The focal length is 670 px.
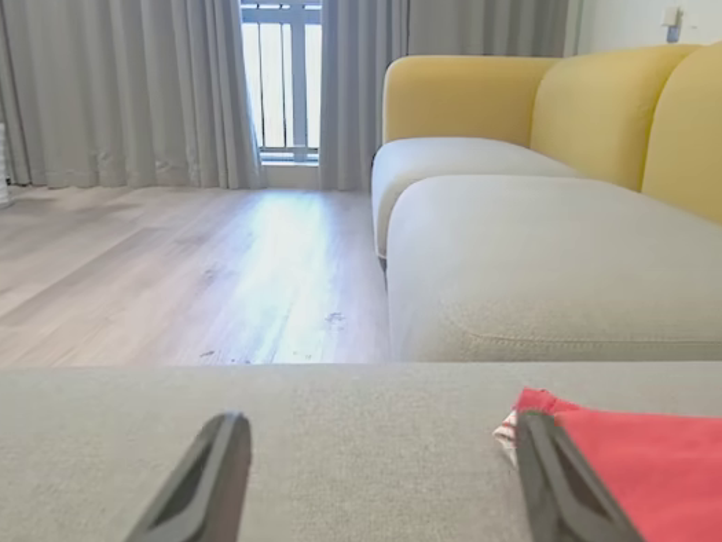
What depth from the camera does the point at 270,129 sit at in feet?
12.93

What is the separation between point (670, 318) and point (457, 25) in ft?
10.66

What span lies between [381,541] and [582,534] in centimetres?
21.0

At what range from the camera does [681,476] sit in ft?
0.83

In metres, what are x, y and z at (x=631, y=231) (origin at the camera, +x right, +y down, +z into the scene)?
(0.393, -0.056, 0.985)

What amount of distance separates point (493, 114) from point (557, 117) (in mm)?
449

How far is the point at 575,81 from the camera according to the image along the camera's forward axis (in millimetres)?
2260

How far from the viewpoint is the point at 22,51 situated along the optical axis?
370.0 cm

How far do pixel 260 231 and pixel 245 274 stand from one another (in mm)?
643

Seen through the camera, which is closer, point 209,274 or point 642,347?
point 642,347

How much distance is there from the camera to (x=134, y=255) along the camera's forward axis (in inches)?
92.00

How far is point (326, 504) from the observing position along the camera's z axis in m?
0.29

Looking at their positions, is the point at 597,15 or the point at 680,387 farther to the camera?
the point at 597,15

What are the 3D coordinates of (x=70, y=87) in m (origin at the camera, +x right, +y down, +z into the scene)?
(-1.529, -0.956, 3.752)

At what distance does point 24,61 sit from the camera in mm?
3712

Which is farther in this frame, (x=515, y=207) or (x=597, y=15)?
(x=597, y=15)

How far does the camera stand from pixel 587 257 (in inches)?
32.28

